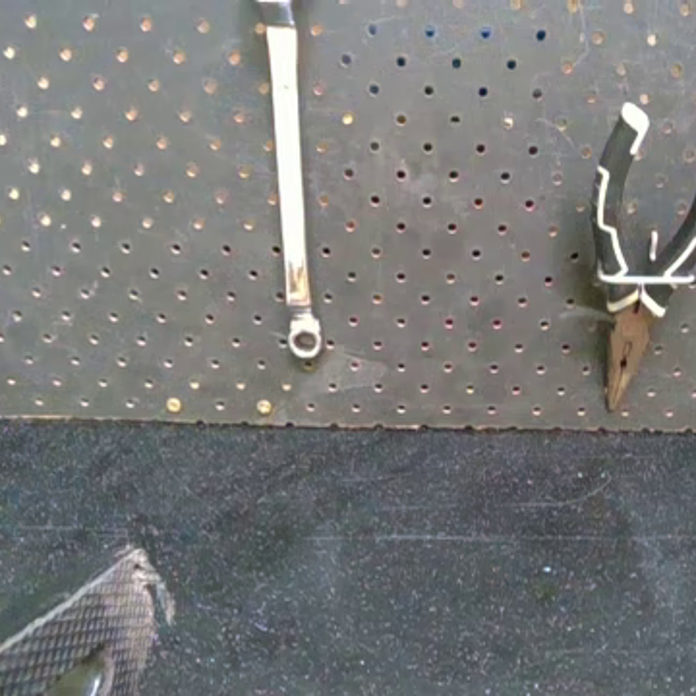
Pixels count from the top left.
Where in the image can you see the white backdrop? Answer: Not in this picture.
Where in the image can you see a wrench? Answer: (x=289, y=174)
